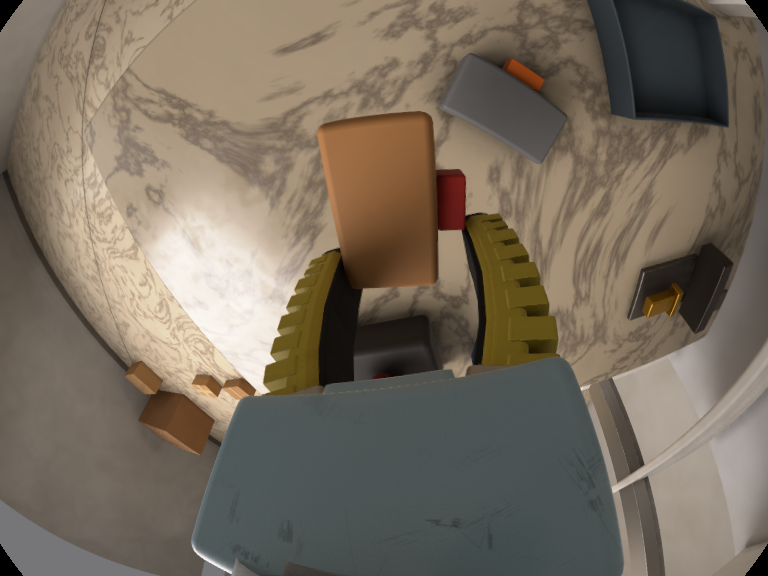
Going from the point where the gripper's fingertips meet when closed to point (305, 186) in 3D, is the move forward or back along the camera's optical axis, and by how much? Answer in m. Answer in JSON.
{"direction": "forward", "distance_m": 0.096}

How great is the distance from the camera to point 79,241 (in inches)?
48.73

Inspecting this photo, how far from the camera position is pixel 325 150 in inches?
3.81

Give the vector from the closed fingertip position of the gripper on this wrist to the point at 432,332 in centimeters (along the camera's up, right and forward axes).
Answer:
(-6.6, 4.4, 18.0)

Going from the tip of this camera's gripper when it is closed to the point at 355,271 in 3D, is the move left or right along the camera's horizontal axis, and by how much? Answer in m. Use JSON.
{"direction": "left", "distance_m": 0.026}

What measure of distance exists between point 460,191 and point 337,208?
0.052m

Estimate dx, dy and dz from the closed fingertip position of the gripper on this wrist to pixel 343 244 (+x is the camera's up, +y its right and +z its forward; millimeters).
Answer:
(5, -30, -17)

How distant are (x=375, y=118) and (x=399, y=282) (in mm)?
74

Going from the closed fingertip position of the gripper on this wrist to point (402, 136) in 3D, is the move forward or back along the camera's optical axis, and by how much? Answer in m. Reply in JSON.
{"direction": "back", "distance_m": 0.047}

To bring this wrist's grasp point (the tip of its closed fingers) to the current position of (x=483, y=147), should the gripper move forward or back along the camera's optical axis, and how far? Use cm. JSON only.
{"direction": "forward", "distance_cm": 6.2}

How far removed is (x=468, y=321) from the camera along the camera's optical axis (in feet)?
1.054

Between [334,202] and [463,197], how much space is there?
5.4cm

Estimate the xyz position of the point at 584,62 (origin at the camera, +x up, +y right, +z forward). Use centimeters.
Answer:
(19.1, 17.0, 13.5)

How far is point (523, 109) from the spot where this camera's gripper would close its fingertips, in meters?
0.144

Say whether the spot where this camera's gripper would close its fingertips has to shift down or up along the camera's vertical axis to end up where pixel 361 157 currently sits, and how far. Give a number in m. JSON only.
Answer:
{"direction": "up", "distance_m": 0.035}

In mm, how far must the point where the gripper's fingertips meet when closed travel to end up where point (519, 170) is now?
155

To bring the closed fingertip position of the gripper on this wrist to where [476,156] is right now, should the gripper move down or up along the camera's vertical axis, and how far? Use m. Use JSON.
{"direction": "up", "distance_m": 0.096}

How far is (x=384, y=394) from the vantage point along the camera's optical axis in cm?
5.2

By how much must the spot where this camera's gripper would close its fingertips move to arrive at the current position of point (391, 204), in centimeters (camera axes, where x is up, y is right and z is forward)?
(2.0, -0.9, -3.0)

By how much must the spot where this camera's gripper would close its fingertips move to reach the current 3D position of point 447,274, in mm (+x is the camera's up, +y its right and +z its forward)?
(0, 54, 144)
